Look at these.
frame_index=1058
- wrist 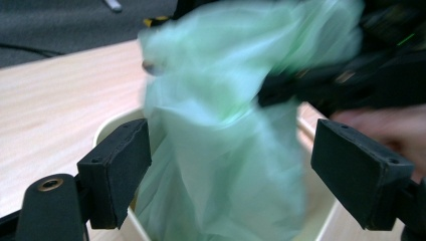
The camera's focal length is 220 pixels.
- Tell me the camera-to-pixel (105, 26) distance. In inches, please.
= 56.5
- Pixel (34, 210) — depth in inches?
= 2.1
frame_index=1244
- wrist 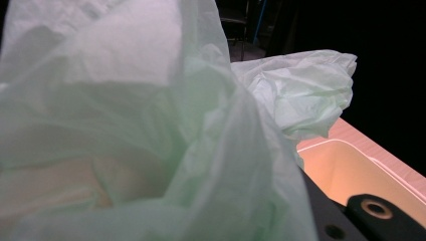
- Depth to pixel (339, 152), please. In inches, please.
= 12.4
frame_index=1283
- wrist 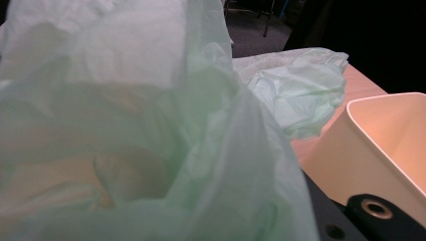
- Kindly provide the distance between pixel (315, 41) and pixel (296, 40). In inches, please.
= 5.8
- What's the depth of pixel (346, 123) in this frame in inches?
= 7.2
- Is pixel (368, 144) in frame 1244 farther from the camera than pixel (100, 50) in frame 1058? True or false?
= true
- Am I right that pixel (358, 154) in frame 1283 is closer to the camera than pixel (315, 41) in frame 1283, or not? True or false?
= true
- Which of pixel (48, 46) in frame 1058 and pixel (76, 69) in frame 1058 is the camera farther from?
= pixel (48, 46) in frame 1058
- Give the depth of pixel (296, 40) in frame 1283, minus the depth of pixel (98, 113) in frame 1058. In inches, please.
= 50.1
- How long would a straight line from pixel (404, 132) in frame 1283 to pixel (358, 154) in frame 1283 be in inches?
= 5.9
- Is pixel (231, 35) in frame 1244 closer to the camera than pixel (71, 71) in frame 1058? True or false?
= false
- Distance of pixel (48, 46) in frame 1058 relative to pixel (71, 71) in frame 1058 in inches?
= 43.8
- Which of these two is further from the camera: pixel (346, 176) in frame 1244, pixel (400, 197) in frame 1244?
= pixel (346, 176) in frame 1244
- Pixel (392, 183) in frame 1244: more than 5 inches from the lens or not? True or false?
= true
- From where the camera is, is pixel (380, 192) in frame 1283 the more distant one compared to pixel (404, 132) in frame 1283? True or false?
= false
